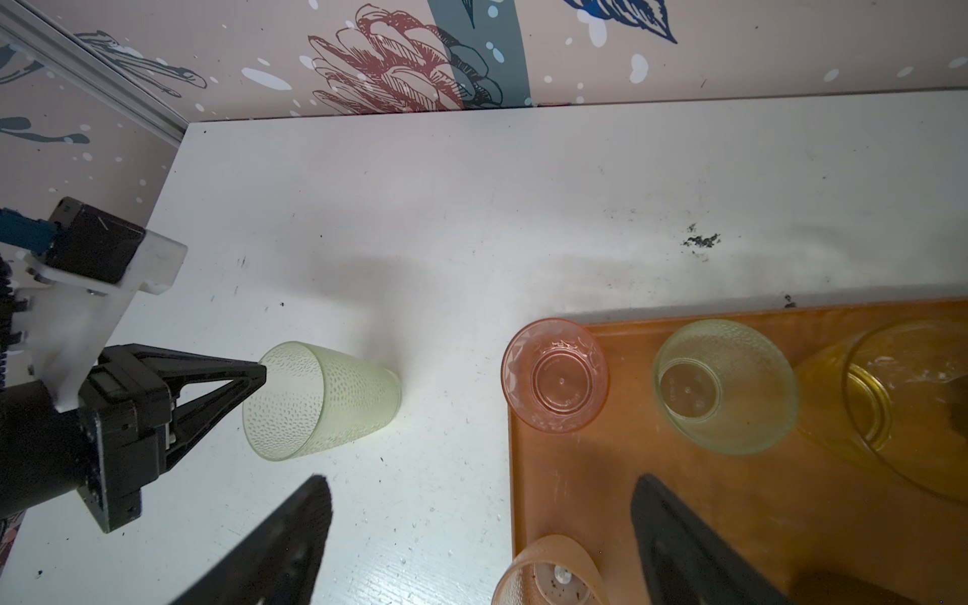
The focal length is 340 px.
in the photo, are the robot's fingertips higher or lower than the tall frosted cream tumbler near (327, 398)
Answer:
In the photo, the robot's fingertips appear lower than the tall frosted cream tumbler near (327, 398).
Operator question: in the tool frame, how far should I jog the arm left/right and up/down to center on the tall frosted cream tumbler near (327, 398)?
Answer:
Move the gripper 10.8 centimeters left and 8.2 centimeters down.
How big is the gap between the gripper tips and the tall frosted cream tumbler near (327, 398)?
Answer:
I estimate 18.5 centimeters.
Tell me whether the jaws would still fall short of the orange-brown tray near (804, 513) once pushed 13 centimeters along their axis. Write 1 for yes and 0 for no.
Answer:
0
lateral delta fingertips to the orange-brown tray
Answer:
Probably 22.7 centimeters right.
